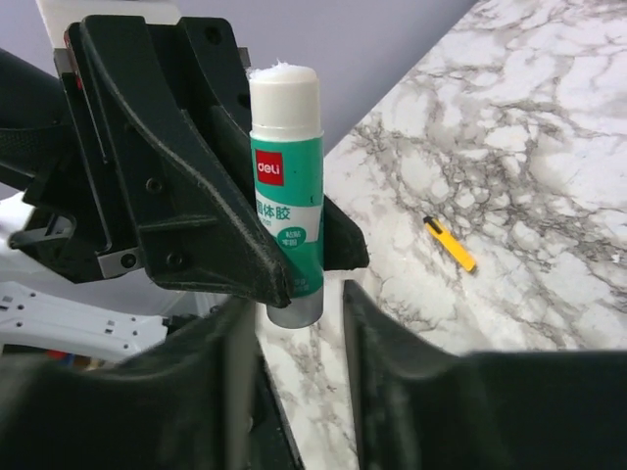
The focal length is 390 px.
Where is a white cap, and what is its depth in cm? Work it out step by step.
Position in the image: (284, 90)
Endpoints: (284, 63), (286, 140)
Span in pixels = sqrt((286 - 284)^2 + (140 - 63)^2) = 77 px
Physical span ≈ 2.0 cm
Depth = focal length * physical span / span in pixels = 390 * 2.0 / 77 = 10.1 cm
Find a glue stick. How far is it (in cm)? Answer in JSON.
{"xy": [286, 136], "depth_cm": 9.6}
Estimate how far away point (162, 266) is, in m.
0.14
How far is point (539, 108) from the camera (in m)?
0.48
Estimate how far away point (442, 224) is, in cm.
49.4
